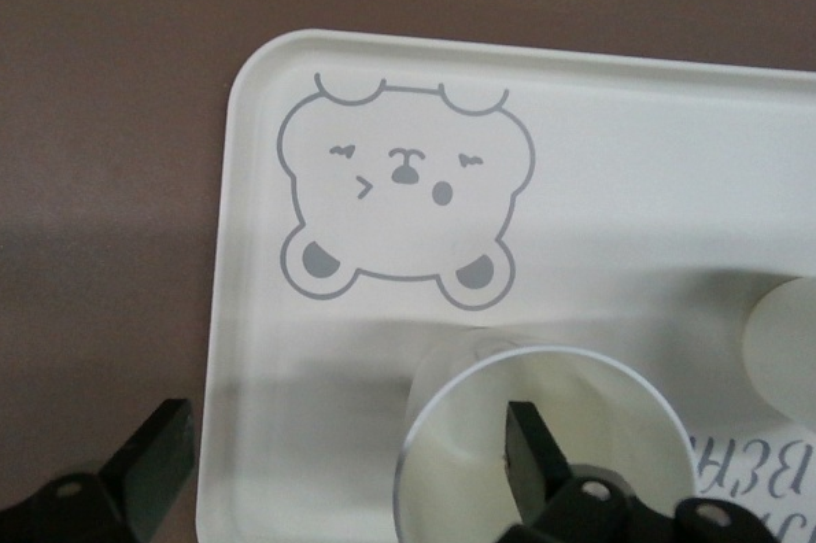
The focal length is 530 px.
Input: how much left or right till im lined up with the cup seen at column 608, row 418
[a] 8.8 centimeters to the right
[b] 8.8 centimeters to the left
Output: [a] 8.8 centimeters to the right
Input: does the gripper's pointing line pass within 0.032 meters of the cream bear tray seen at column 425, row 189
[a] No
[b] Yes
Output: [a] No
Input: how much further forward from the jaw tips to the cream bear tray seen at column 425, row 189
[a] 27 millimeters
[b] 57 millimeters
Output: [b] 57 millimeters
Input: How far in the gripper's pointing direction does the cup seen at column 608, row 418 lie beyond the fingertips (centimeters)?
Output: 1.8 centimeters.
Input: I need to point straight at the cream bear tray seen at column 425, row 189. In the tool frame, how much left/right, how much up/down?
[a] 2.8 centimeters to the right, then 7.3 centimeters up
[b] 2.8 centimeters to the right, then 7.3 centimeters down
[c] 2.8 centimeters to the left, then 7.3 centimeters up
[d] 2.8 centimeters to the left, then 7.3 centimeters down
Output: [a] 2.8 centimeters to the right, then 7.3 centimeters up
